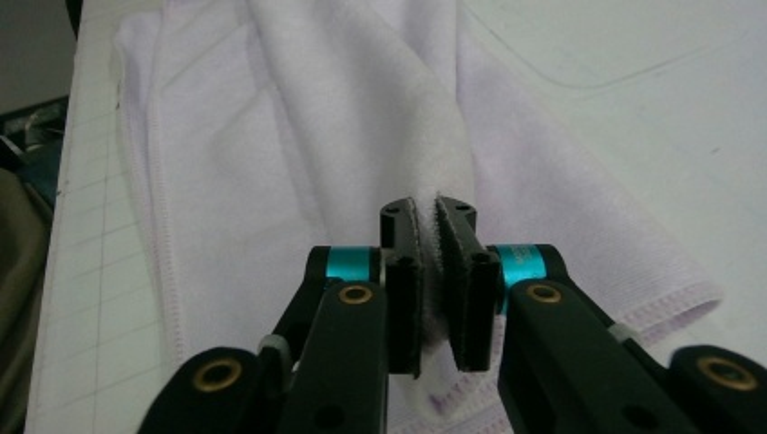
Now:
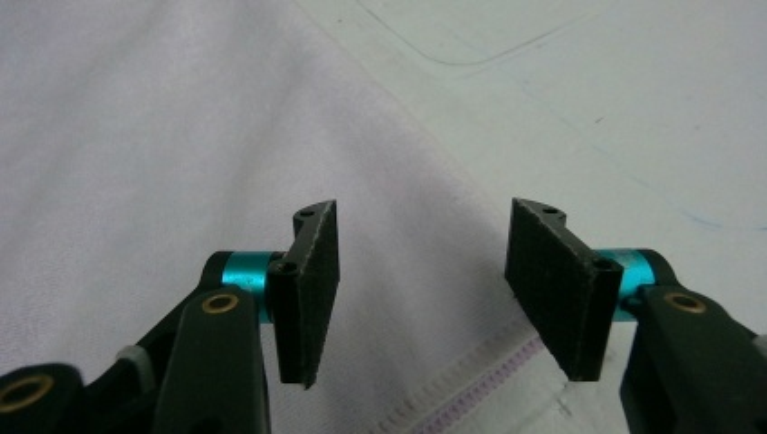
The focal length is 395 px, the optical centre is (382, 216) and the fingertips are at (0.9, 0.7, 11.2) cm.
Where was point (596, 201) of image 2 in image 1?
[706, 226]
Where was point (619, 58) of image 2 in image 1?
[744, 89]
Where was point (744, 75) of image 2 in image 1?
out of view
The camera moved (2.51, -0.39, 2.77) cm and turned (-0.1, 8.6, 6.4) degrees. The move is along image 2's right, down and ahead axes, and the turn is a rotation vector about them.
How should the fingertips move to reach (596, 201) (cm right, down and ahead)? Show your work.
In image 1: (706, 226)
Lens distortion: small, but the parallax is too slight for a reliable depth
Estimated depth ≈ 15.2 cm
Right of the camera = (x - centre x) × depth / focal length = (596 - 382) × 15.2 / 395 = 8.2 cm
Down from the camera = (y - centre y) × depth / focal length = (201 - 216) × 15.2 / 395 = -0.6 cm
From the fingertips = (right, down, depth) - fingertips = (8.2, -0.6, 15.2) - (0.9, 0.7, 11.2) = (7.3, -1.3, 4.0) cm
Between the fingers? no
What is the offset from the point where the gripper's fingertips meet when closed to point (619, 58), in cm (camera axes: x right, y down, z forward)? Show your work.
In image 1: (744, 89)
Lens distortion: small
Without the rotation = (744, 89) rotated by (0.1, -8.6, -6.4) degrees = (634, 70)
Parallax in x = 634 - 619 = 15 px
Pixels from centre = 634 - 382 = 252 px
Depth = (focal length × move right - pixels from centre × move ahead) / parallax = (395 × 2.51 - 252 × 2.77) / 15 = (991.45 - 698.04) / 15 = 293.41 / 15 = 19.6 cm
Right of the camera = (x - centre x) × depth / focal length = (619 - 382) × 19.6 / 395 = 11.8 cm
Down from the camera = (y - centre y) × depth / focal length = (58 - 216) × 19.6 / 395 = -7.8 cm
From the fingertips = (right, down, depth) - fingertips = (11.8, -7.8, 19.6) - (0.9, 0.7, 11.2) = (10.9, -8.5, 8.4) cm
Between the fingers? no
